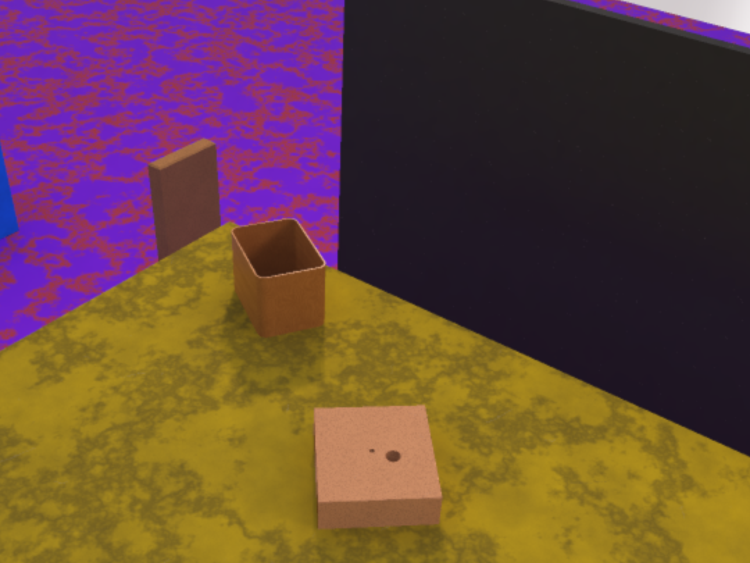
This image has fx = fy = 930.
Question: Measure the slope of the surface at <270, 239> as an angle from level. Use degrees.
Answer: 90

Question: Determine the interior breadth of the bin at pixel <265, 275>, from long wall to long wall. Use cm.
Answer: 8

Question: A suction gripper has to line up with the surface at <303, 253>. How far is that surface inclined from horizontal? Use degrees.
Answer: 90

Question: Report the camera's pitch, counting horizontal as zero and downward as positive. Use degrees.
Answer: 34

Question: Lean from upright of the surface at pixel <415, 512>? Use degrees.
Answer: 0

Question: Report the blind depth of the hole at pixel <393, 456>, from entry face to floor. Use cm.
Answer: 1

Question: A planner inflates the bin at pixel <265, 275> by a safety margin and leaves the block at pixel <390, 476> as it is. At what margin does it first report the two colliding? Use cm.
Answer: 16

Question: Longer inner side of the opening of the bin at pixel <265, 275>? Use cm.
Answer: 11

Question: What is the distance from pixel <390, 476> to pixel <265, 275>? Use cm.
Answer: 38

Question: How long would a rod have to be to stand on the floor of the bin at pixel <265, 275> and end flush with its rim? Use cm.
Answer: 8

